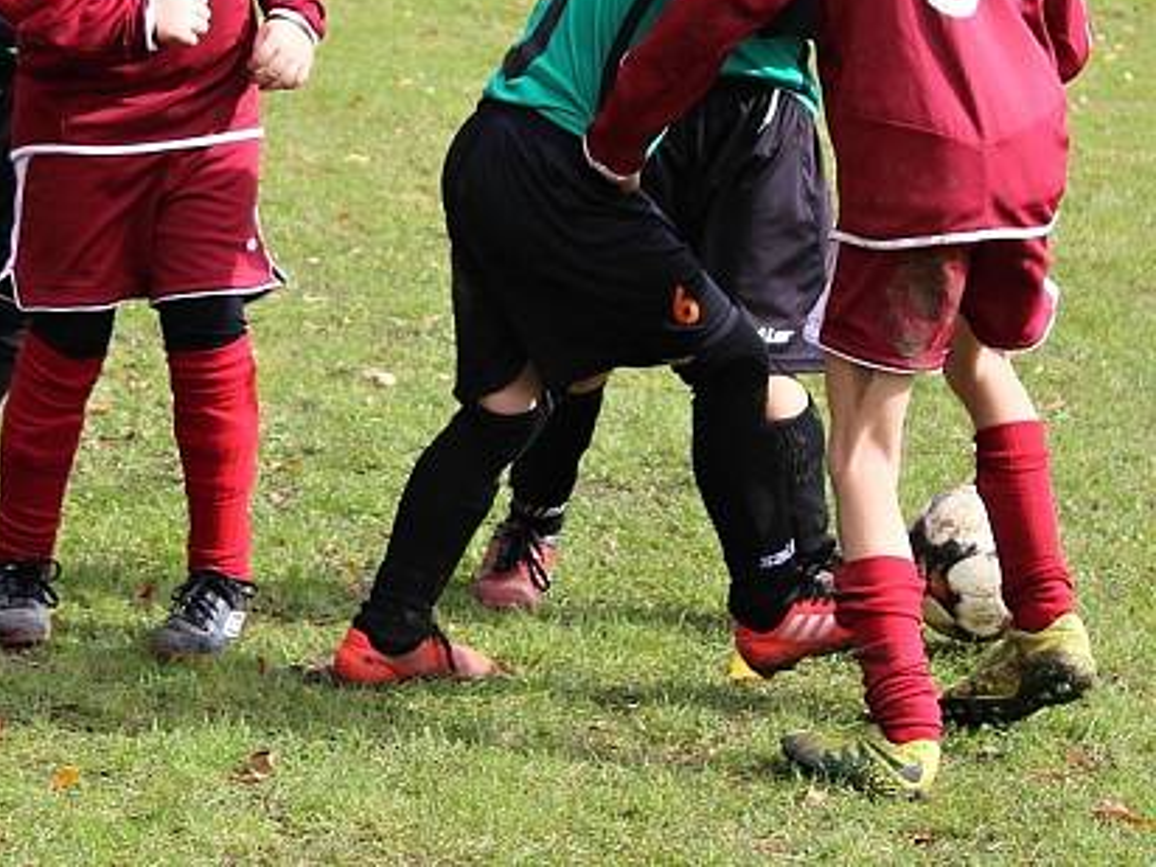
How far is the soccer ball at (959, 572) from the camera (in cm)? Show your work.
Opposite edges: (945, 491), (972, 643)
True span ≈ 28.0 cm
Span in pixels = √((972 − 945)² + (643 − 491)²) = 154 px
Focal length ≈ 6070 px
Depth = focal length × true span / span in pixels = 6070 × 28.0 / 154 = 1103.6 cm
